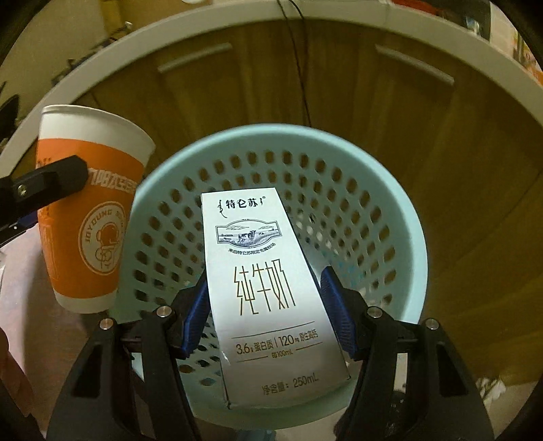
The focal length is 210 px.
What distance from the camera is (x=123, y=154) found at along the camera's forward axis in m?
0.093

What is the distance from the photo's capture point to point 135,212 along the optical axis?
175 mm

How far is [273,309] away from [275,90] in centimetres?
47.4

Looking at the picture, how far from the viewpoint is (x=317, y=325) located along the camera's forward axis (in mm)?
89

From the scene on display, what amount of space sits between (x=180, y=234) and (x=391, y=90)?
398mm

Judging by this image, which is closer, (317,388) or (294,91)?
(317,388)

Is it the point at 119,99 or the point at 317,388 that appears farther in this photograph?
the point at 119,99

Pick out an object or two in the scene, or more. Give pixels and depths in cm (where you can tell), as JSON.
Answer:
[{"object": "basket", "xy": [404, 234], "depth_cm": 13.6}, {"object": "cup", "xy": [88, 210]}, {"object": "white milk carton", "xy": [268, 288], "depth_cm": 10.1}]

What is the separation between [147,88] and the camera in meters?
0.273

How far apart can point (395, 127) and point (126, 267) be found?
443 millimetres

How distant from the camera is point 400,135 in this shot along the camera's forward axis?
0.304 metres

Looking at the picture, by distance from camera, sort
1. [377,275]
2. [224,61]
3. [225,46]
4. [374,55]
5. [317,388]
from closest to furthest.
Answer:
[317,388]
[377,275]
[374,55]
[225,46]
[224,61]

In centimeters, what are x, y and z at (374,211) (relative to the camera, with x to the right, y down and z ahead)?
(9.8, -0.9, 18.0)

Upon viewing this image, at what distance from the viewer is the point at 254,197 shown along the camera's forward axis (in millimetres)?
141

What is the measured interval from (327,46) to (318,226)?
361mm

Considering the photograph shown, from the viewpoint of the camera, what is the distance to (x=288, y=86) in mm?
422

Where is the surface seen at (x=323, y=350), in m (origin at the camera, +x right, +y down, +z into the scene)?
(0.025, 0.060, 0.081)

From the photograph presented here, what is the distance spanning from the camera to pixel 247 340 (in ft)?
0.274
